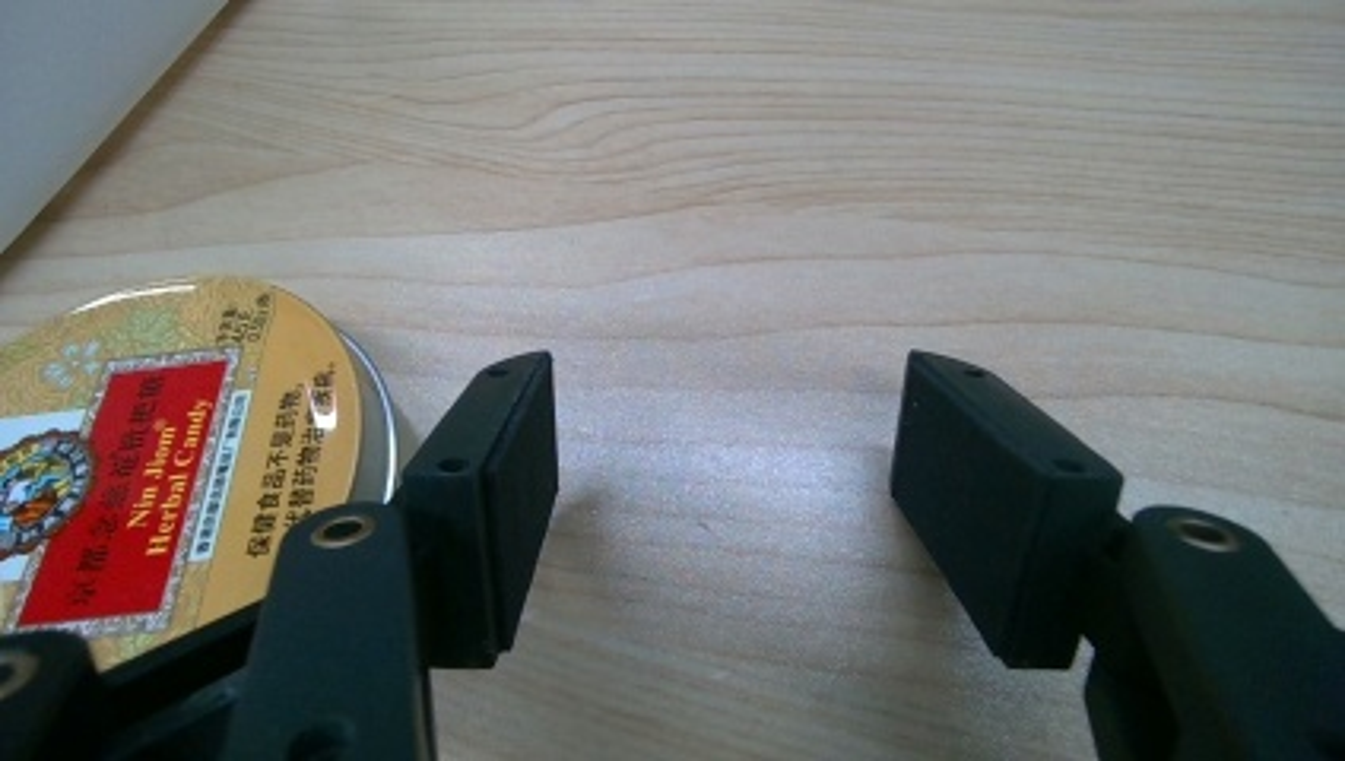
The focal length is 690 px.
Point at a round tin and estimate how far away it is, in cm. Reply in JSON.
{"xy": [198, 410], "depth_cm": 9.9}
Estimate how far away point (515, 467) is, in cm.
7.5
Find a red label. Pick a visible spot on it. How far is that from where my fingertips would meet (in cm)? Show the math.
Where the fingertips would meet: at (725, 420), depth ≈ 11.2 cm
Red label: at (109, 559), depth ≈ 8.8 cm
Ahead = object depth - fingertip depth = 8.8 - 11.2 = -2.4 cm
Right of the fingertips ≈ -8.1 cm
Down from the fingertips ≈ 1.7 cm
Total distance = √(ahead² + right² + down²) = √((-2.4)² + (-8.1)² + 1.7²) = 8.6 cm
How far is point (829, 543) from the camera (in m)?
0.106
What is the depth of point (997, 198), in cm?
13.8
